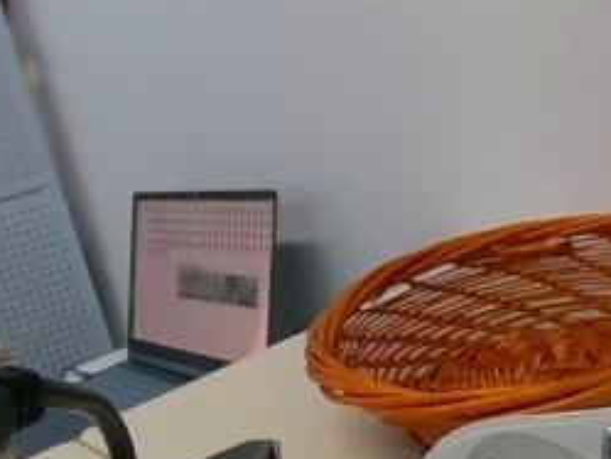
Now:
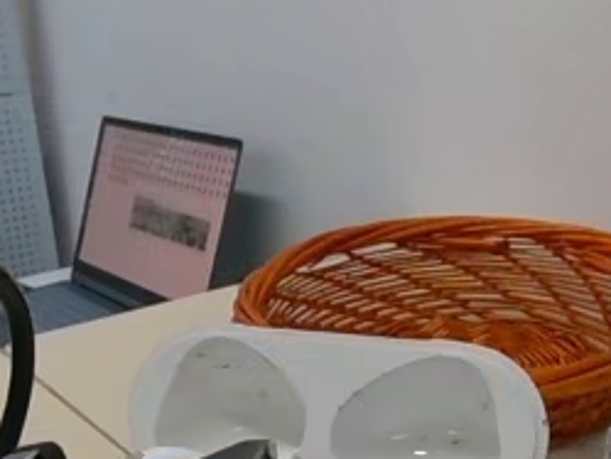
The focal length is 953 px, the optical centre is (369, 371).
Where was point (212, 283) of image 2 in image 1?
[270, 337]
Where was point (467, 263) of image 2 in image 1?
[532, 271]
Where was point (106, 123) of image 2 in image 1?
[138, 199]
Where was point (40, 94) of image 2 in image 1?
[69, 184]
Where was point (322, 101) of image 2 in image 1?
[350, 136]
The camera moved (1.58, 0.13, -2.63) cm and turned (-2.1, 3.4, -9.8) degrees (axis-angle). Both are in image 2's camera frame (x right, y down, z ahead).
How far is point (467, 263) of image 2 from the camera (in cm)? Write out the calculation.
In image 1: (532, 271)
Lens distortion: small
Corrected for the turn = (532, 271) rotated by (2.1, -3.4, 9.8) degrees = (493, 261)
Parallax in x = 493 - 467 = 26 px
Pixels from centre = 493 - 369 = 124 px
Depth = (focal length · move right - pixels from centre · move ahead) / parallax = (953 · 1.58 - 124 · (-2.63)) / 26 = (1505.74 - (-326.12)) / 26 = 1831.86 / 26 = 70.5 cm
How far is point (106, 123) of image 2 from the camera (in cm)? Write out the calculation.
In image 1: (138, 199)
Lens distortion: small
Corrected for the turn = (138, 199) rotated by (2.1, -3.4, 9.8) degrees = (112, 117)
Parallax in x = 112 - 106 = 6 px, too small to triangulate
Depth ≈ 126.3 cm
